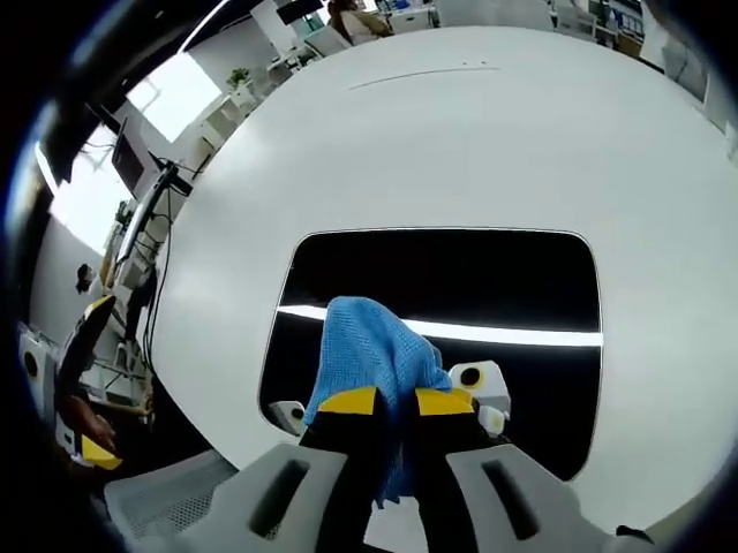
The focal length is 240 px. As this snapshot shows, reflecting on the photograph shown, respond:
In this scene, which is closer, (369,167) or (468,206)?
(468,206)

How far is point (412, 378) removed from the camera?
0.340 ft

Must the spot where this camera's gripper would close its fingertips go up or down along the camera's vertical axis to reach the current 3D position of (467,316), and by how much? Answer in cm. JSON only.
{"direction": "up", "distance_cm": 3.4}

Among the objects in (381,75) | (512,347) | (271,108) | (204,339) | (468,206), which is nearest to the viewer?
(512,347)

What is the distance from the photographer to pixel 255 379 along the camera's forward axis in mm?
172

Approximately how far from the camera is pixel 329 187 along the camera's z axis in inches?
9.10

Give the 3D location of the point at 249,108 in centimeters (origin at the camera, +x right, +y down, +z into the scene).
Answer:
(-200.1, -260.4, 258.3)

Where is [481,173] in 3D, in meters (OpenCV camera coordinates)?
(0.083, -0.090, 0.177)

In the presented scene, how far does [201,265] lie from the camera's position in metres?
0.273

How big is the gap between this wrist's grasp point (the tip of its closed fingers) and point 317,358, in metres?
0.062

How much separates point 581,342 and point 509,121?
22.9cm

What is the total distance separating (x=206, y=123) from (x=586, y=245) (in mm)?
5348

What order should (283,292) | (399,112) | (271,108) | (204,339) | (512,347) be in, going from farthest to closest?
(271,108)
(399,112)
(204,339)
(283,292)
(512,347)

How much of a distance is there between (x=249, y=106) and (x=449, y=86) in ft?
12.783

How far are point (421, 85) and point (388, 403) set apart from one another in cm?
39.9

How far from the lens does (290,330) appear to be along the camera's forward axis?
174 mm

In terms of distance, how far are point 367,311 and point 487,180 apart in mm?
143

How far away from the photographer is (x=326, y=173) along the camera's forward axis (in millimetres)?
243

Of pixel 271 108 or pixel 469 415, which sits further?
pixel 271 108

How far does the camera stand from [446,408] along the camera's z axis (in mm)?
85

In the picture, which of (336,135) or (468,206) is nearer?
(468,206)

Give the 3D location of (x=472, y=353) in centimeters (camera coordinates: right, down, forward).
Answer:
(5.0, 4.1, 12.5)

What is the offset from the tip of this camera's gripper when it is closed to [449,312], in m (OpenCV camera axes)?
(0.029, -0.036, 0.011)

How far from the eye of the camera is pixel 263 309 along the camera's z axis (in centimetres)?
19.7

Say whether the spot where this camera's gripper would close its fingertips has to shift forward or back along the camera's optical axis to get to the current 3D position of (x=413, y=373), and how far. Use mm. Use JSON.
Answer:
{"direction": "back", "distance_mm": 23}

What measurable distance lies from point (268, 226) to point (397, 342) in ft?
0.674

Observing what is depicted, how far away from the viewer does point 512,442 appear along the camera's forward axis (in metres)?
0.096
